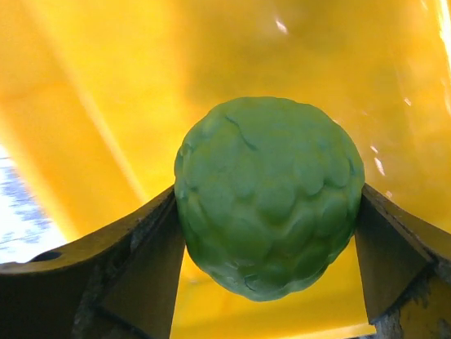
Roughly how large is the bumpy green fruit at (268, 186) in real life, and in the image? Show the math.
Actual size: about 6.6 cm
Edges: (200, 267), (328, 117)
Apparent size = sqrt((328 - 200)^2 + (267 - 117)^2) = 197 px
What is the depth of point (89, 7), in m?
0.202
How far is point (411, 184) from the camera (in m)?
0.221
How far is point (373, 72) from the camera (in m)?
0.198
